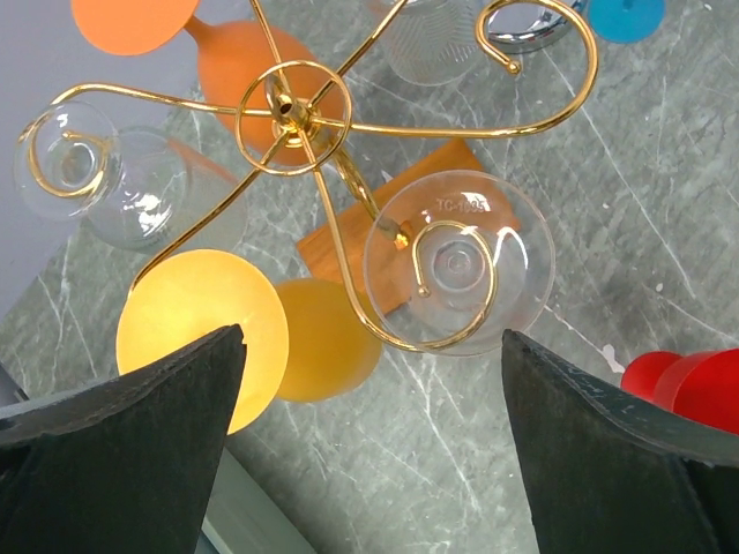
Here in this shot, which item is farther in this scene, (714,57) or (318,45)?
(318,45)

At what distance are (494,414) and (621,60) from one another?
389mm

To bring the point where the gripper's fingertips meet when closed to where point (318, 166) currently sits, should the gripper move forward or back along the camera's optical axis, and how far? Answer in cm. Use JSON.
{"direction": "forward", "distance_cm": 7.9}

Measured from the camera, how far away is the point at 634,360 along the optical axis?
1.536 feet

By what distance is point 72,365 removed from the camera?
632 millimetres

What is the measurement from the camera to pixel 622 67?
1.652 feet

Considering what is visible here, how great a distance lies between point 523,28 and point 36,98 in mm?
512

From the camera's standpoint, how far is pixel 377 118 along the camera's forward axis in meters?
0.567

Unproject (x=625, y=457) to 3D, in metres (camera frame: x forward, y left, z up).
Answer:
(0.069, -0.036, -0.026)

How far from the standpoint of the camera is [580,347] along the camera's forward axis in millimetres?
483

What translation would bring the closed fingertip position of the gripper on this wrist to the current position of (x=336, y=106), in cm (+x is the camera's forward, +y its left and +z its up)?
(9.2, 1.6, 10.0)

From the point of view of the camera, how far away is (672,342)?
0.461 metres

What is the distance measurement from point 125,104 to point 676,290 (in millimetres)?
636

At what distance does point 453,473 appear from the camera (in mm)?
500

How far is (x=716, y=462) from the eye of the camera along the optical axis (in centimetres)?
5.1

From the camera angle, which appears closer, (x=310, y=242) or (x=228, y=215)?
(x=310, y=242)

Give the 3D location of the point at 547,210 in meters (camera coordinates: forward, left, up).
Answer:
(0.506, -0.184, 0.068)

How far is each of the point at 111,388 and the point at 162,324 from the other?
116mm

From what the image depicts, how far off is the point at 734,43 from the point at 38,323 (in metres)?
0.860

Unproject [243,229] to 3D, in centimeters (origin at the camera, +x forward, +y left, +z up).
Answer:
(59.0, 14.7, 5.6)

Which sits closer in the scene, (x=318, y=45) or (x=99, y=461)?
(x=99, y=461)

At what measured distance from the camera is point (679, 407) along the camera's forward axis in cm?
31.2

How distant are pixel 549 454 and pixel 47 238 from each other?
27.76 inches

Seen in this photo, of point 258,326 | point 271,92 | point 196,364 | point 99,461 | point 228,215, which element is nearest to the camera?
point 99,461

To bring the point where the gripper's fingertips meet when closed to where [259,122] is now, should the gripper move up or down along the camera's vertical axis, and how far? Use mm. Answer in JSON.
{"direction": "up", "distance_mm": 95}

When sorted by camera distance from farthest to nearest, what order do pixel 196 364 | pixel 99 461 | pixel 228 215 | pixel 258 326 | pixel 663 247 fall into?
pixel 228 215, pixel 663 247, pixel 258 326, pixel 196 364, pixel 99 461

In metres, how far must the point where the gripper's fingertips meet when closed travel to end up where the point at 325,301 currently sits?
0.153
